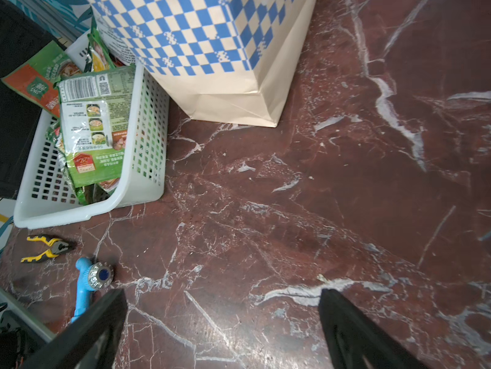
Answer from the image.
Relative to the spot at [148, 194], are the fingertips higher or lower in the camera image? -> In the camera image, the fingertips appear lower than the spot at [148, 194].
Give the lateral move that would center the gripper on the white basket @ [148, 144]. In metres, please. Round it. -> Something like 0.11 m left.
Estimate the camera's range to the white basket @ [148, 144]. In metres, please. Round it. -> The white basket @ [148, 144] sits about 0.30 m away.
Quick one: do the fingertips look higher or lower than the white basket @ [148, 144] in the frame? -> In the frame, the fingertips appear lower than the white basket @ [148, 144].
